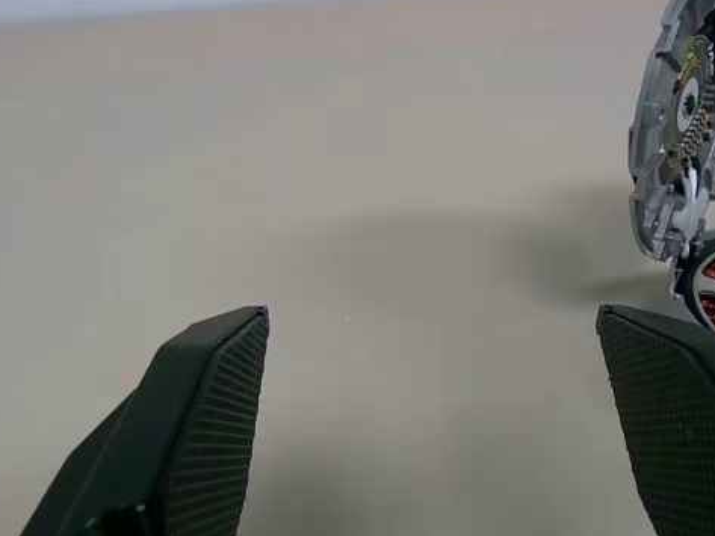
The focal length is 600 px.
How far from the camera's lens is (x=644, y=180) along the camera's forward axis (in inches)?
6.35

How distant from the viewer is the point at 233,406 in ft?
0.267

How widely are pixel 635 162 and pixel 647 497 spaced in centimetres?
10.5

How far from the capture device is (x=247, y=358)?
0.296 ft

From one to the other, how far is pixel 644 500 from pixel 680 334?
2.6 cm

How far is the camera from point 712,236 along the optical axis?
206 mm

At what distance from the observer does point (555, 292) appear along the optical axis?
0.720ft

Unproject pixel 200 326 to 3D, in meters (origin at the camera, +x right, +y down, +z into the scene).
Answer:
(-0.023, 0.009, 0.088)

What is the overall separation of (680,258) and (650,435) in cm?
13.6

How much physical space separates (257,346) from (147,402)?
30mm

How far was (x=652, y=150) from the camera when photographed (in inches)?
6.26

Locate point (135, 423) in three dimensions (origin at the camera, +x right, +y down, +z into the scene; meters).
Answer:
(-0.024, 0.017, 0.066)

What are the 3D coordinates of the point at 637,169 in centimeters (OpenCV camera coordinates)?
(7.7, -2.7, 16.2)

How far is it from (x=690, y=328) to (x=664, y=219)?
0.366 feet

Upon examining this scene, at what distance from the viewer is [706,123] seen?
0.182m

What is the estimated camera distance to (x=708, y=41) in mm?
166

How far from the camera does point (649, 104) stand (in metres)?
0.154

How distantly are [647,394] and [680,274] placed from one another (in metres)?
0.130
